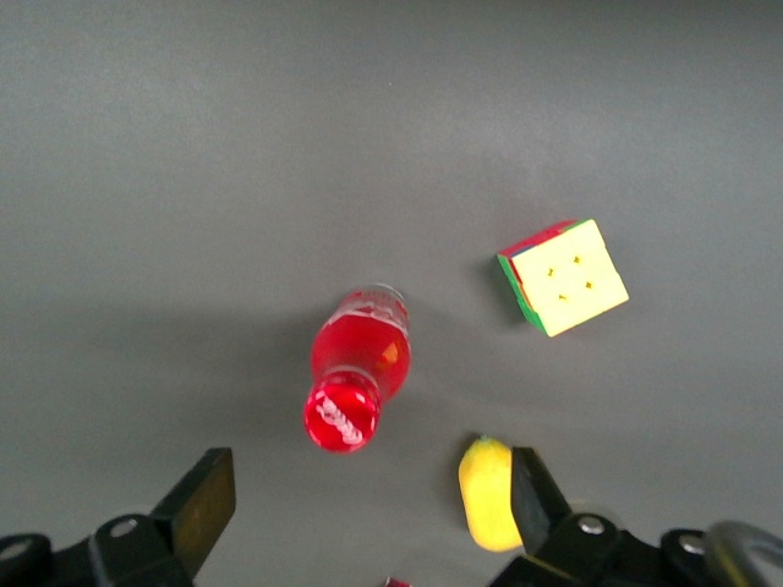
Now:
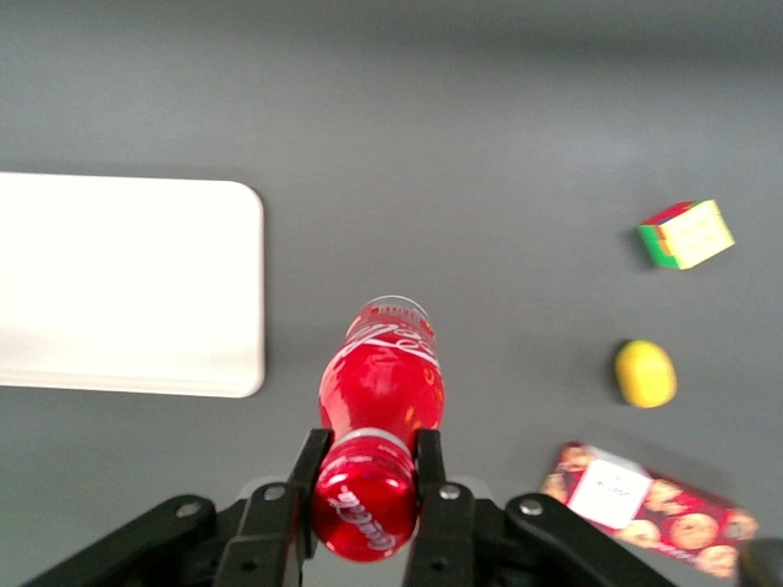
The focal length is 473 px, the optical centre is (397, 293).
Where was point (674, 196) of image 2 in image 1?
[554, 210]
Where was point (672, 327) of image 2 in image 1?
[548, 417]
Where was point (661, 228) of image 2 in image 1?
[515, 261]
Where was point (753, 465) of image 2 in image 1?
out of view
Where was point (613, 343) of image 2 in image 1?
[456, 436]
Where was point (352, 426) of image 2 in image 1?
moved
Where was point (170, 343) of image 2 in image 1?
out of view
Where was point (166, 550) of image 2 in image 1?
on the gripper
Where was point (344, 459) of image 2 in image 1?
moved
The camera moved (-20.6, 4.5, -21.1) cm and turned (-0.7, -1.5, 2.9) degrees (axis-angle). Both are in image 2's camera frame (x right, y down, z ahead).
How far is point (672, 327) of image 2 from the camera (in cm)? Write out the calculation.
Same point in image 1: (548, 417)
Lens distortion: small
With the camera's turn undone = (548, 417) rotated by (0.7, 1.5, -2.9) degrees = (567, 404)
Disparity in x = 567 − 672 = -105 px
Pixels from centre = 567 − 397 = 170 px
Depth = (focal length × move right − pixels from centre × move ahead) ÷ disparity = (473 × (-20.6) − 170 × (-21.1)) ÷ (-105) = (-9743.8 − (-3587)) ÷ (-105) = -6156.8 ÷ (-105) = 58.6 cm
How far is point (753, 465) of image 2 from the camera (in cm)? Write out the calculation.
Same point in image 1: out of view, so can't triangulate
Estimated depth ≈ 60.1 cm
